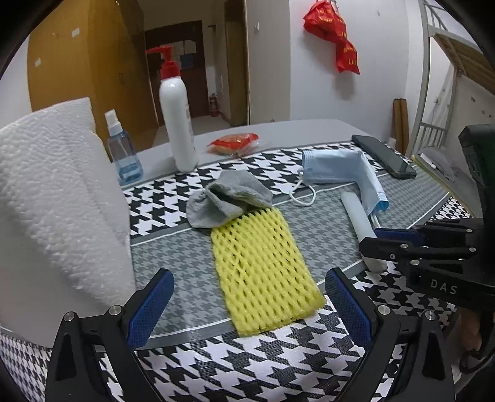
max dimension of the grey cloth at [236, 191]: 8.7 cm
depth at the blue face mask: 22.1 cm
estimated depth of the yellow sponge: 13.2 cm
